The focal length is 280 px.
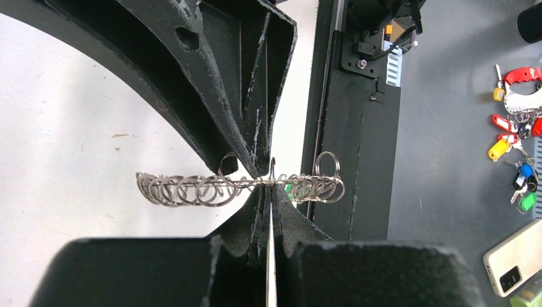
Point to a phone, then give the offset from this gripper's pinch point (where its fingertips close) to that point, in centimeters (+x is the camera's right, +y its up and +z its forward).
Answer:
(514, 259), offset (43.0, -16.7, 33.9)

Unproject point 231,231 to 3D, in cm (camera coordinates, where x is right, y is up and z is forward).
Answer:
(-1.3, -2.2, 8.2)

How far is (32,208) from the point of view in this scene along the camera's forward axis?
0.296 meters

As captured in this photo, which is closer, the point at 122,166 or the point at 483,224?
the point at 122,166

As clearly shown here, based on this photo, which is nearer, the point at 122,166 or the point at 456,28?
the point at 122,166

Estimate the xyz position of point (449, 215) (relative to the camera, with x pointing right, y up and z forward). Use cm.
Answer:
(29.6, -10.2, 46.5)

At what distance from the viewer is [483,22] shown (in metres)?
0.520

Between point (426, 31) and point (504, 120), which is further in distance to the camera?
point (504, 120)

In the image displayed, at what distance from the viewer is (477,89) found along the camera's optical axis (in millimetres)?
504

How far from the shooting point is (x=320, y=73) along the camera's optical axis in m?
0.420

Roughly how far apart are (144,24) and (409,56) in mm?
476

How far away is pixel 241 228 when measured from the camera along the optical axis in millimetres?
86

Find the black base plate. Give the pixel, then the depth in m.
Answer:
[358, 128], 0.424 m

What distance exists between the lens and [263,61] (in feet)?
0.454

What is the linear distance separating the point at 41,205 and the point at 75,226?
0.040 m

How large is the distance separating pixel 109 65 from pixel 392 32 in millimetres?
460

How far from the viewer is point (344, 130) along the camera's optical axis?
416mm

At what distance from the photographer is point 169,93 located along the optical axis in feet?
0.420

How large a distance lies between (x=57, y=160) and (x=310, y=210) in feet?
1.037
